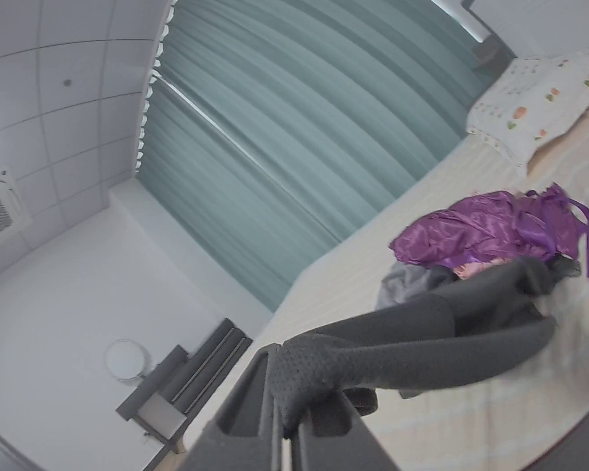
What is the depth value of the spot at <145, 320> in feet?
Answer:
7.9 feet.
In terms of depth, which comes first from the camera: the spot at <213, 116> or the spot at <457, 98>?
Answer:
The spot at <457, 98>.
Can you tell me whether the spot at <320, 27> or the spot at <170, 197> is closer to the camera?
Answer:
The spot at <320, 27>.
distance from camera to the spot at <99, 319> in feet?
Answer:
6.9 feet.
If I'm looking through this camera, how far away is the spot at <287, 279> in feet?
Answer:
8.3 feet.
Distance, the spot at <99, 319> to the spot at <287, 279> in feet?
Answer:
7.6 feet.
